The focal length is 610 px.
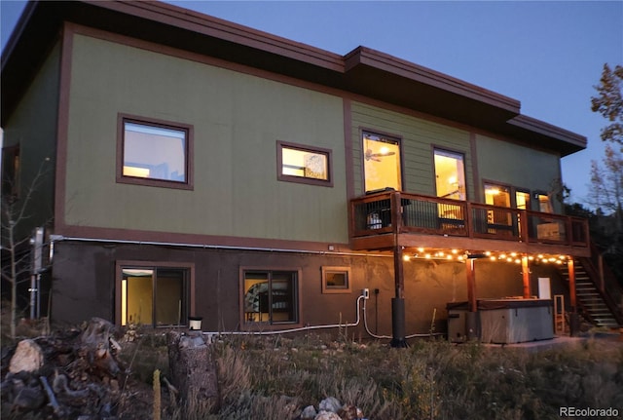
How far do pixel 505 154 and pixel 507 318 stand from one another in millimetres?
6620

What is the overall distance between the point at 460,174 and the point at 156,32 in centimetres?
1004

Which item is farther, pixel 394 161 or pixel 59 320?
pixel 394 161

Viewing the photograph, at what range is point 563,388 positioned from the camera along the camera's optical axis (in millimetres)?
8969

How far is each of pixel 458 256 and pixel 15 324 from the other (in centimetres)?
1200

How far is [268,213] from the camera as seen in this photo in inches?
544

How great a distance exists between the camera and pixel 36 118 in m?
13.5

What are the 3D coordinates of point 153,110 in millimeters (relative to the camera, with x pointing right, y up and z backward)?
(-3232, 2028, -12461)

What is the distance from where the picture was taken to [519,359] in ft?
34.3

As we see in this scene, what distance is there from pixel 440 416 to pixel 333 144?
29.7ft

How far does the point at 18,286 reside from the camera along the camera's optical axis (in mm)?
13086

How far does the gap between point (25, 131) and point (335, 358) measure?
31.5 feet

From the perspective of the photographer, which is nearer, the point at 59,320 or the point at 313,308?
the point at 59,320

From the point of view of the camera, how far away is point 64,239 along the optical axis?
11.0m

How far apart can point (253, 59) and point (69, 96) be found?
413 centimetres

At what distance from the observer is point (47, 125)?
12523mm

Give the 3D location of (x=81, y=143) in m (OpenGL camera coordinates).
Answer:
(-4.36, 1.25, -11.54)

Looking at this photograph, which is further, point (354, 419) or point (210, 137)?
point (210, 137)

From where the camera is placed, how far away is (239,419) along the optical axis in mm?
6027

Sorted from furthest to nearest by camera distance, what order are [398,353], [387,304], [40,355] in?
1. [387,304]
2. [398,353]
3. [40,355]

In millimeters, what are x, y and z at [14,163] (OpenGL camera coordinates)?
(-7690, 1208, -15773)

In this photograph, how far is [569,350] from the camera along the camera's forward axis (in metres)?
11.6

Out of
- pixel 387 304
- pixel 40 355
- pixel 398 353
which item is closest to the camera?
pixel 40 355
